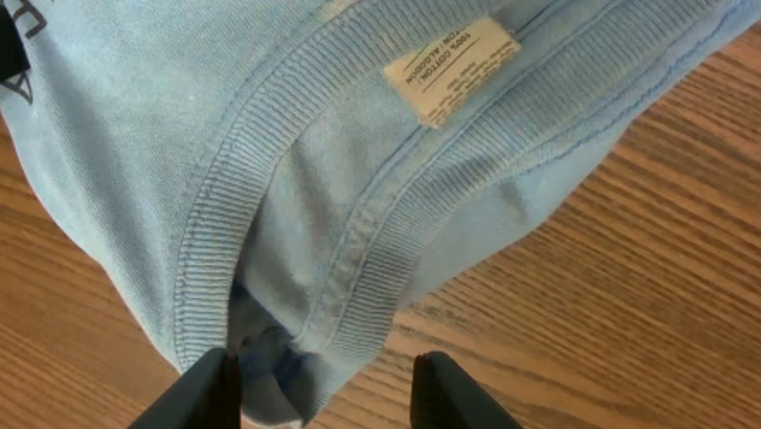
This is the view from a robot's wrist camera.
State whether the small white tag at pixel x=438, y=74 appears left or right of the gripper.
Right.
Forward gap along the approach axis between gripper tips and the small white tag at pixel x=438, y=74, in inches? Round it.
2 inches or so.
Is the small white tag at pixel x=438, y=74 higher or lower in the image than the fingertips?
The small white tag at pixel x=438, y=74 is higher in the image.
